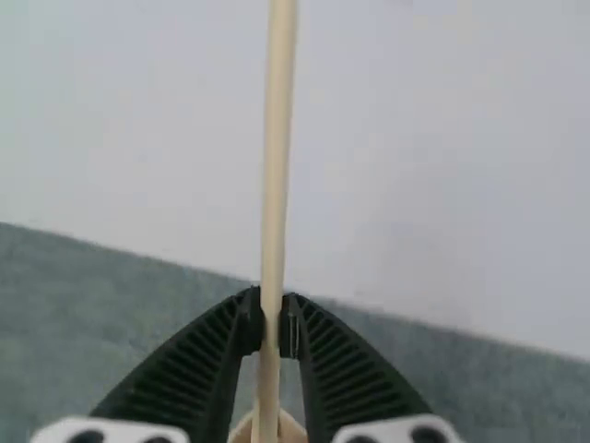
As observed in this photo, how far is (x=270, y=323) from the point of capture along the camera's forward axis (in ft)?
0.413

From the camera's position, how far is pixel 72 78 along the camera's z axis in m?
0.357

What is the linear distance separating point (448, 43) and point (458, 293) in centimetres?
26.8

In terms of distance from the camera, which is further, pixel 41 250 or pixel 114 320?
pixel 41 250

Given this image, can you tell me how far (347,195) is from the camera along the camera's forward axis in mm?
388

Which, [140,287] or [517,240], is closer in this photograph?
[517,240]

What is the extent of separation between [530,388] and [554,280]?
0.113 m

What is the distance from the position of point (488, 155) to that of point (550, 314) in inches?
8.81

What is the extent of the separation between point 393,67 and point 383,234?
167 mm

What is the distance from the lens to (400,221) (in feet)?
1.305

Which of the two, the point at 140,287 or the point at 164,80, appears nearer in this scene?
the point at 164,80

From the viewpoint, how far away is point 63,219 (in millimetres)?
475

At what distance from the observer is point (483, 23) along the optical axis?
27.2 centimetres

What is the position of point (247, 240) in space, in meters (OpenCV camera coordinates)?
(-0.062, 0.020, 0.453)

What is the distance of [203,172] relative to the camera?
402 mm

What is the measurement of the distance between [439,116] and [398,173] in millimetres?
61

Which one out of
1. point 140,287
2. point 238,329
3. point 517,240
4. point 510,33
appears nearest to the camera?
point 238,329

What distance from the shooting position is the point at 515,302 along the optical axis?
44.6cm

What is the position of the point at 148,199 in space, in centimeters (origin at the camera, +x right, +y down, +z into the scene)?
(-16.3, -2.3, 43.7)

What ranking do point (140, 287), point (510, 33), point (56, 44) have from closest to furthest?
1. point (510, 33)
2. point (56, 44)
3. point (140, 287)

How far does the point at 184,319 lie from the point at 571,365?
0.415m

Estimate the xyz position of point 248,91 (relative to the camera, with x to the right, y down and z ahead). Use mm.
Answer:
(-45, -105, 337)

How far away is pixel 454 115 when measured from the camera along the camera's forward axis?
31.7 centimetres
